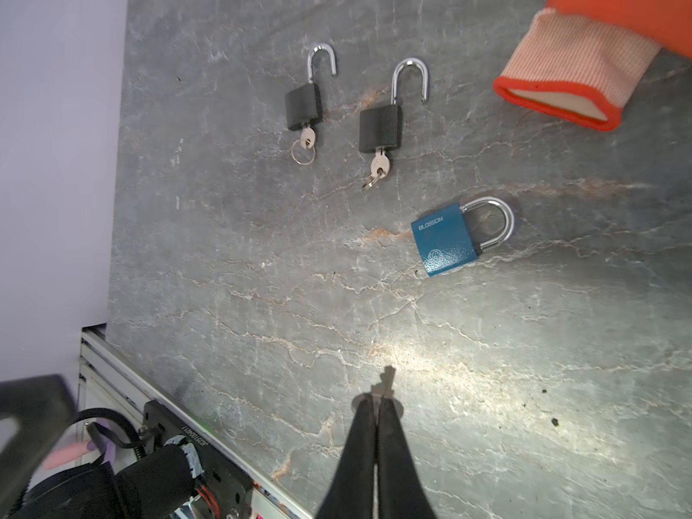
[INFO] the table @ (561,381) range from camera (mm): 164
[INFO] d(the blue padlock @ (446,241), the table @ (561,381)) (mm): 103
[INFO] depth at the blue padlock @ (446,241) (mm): 183
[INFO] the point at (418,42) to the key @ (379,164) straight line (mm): 85
